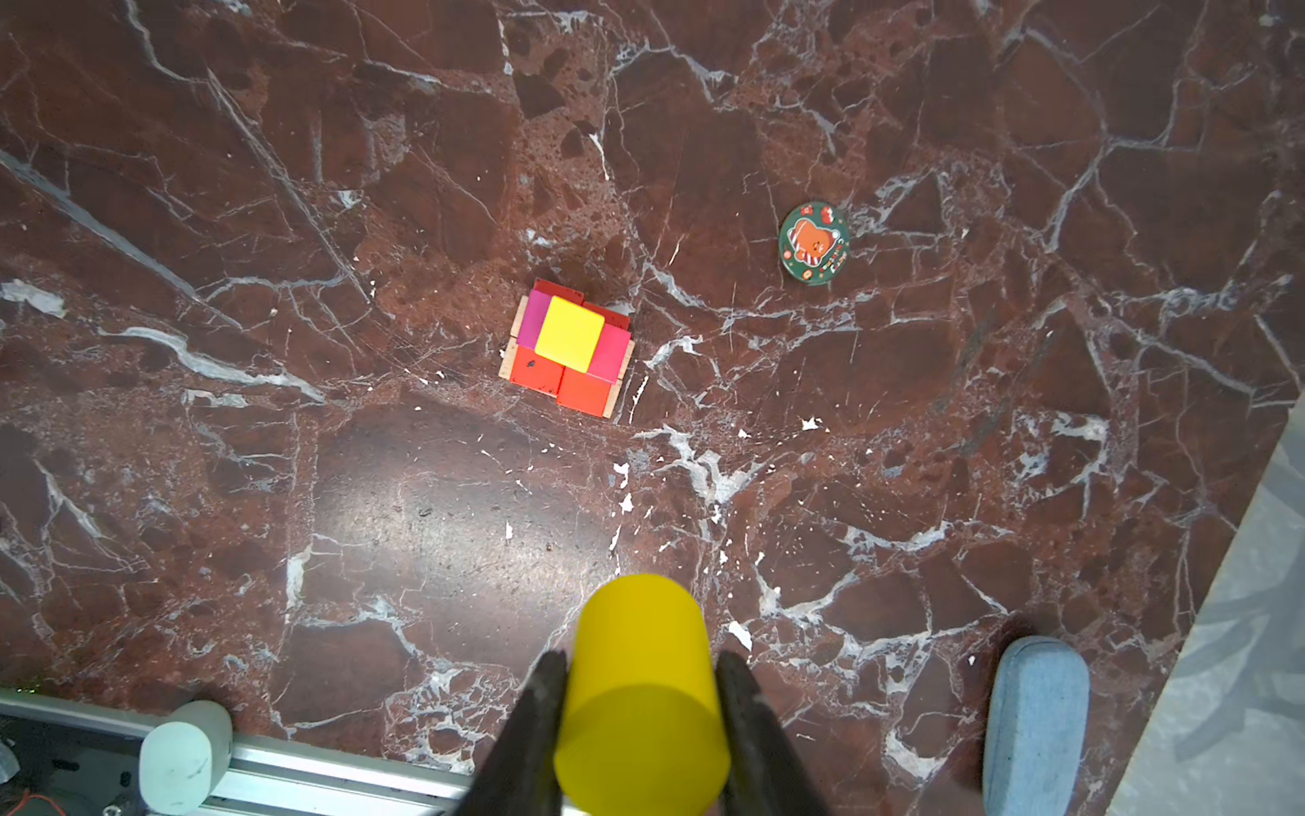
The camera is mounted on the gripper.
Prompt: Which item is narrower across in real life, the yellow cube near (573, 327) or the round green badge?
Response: yellow cube

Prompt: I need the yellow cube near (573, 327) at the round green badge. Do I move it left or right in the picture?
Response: right

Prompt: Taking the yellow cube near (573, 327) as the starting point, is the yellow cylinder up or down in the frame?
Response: down

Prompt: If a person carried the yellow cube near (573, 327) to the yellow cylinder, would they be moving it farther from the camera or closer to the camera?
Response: closer

